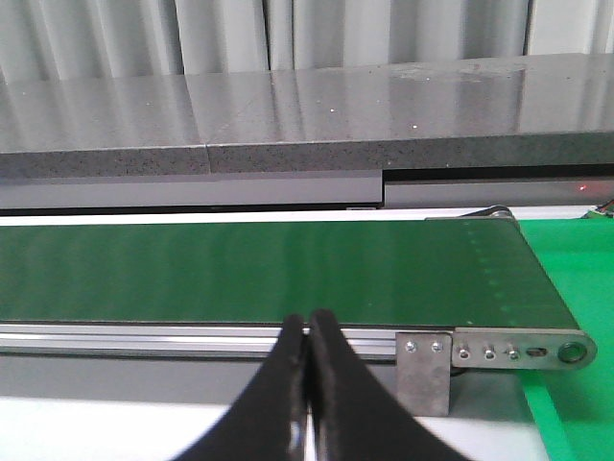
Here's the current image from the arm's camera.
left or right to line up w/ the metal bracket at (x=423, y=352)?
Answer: I'm going with right.
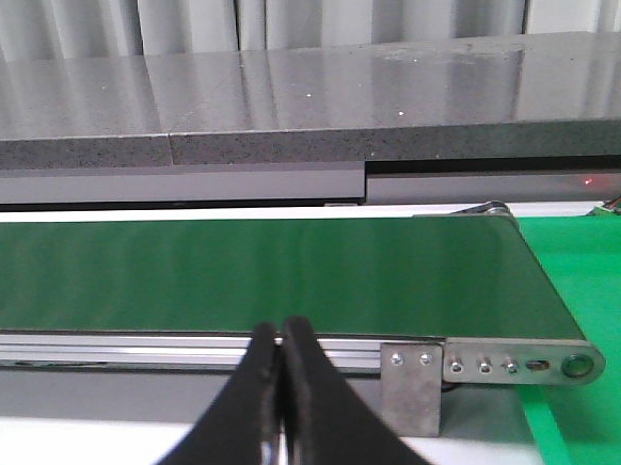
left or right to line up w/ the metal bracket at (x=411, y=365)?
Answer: I'm going with right.
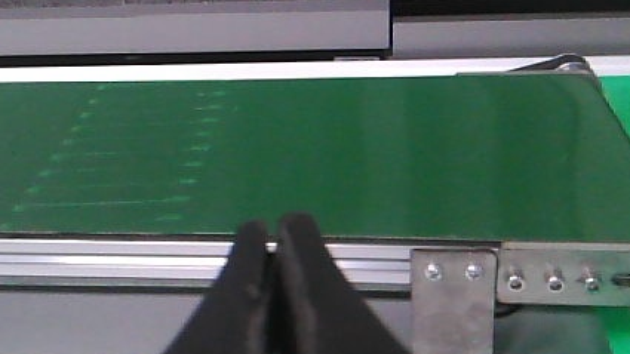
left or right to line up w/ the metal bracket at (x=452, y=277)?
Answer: I'm going with right.
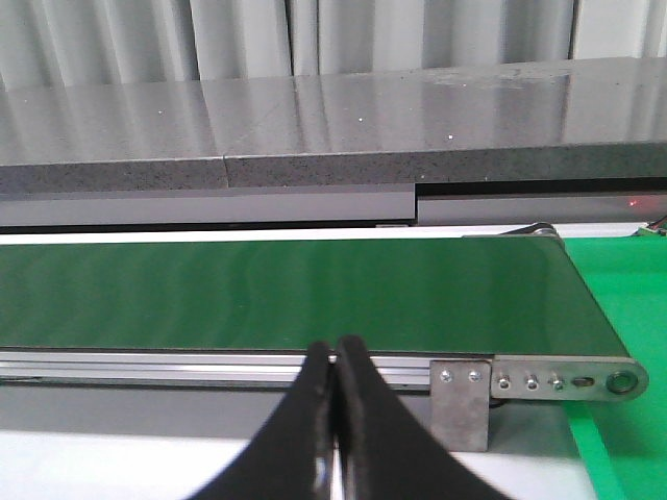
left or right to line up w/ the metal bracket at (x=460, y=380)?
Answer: I'm going with right.
